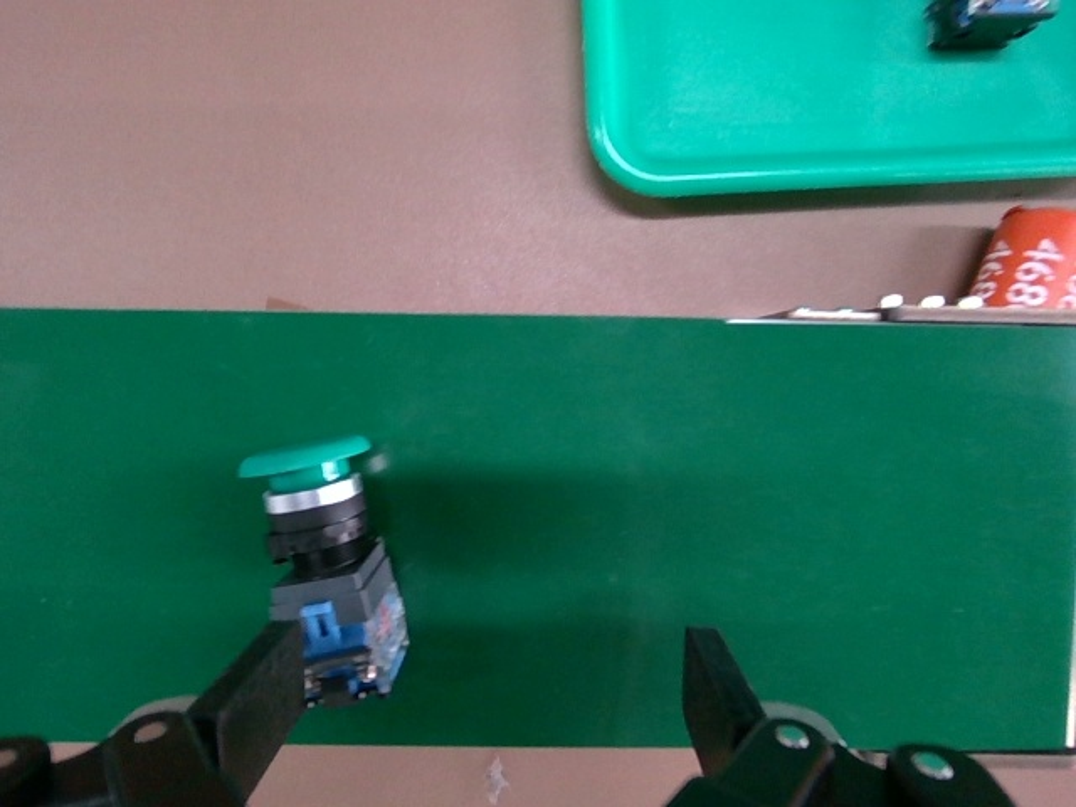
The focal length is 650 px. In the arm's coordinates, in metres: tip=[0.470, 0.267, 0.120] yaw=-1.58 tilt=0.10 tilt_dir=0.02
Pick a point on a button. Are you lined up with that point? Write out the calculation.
Button: pixel (327, 565)
Where the gripper would land: (509, 580)
Offset right in the picture ≈ -0.052 m
Offset up in the picture ≈ 0.013 m
Picture right, in the arm's axes = (cos(yaw), sin(yaw)) = (cos(-1.58), sin(-1.58)) = (-0.009, -1.000)
Picture up, in the arm's axes = (-sin(yaw), cos(yaw)) = (1.000, -0.009)
Move = offset right × picture right + offset up × picture up = -0.052 × (-0.009, -1.000) + 0.013 × (1.000, -0.009) = (0.013, 0.052) m
New position = tip + move = (0.470, 0.267) + (0.013, 0.052) = (0.483, 0.319) m
Length of the move = √(0.013² + 0.052²) = 0.054 m
Lined up (within 0.02 m)? 0.054 ≥ 0.02, so no
